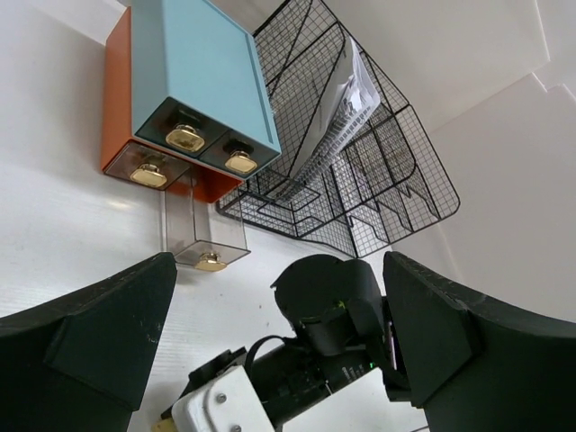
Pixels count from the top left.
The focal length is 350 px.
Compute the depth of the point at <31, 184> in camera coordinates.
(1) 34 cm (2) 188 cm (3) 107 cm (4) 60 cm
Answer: 1
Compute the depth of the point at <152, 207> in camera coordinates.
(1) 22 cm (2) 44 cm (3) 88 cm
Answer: 2
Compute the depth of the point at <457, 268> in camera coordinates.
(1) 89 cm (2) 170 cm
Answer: 1
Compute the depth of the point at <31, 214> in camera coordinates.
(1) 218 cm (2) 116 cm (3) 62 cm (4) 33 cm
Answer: 4
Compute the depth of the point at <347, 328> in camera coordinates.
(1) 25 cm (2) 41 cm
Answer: 1
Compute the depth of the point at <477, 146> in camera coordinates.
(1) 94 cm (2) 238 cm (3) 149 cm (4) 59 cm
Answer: 1
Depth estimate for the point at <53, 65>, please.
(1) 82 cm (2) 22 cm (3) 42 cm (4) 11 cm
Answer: 3
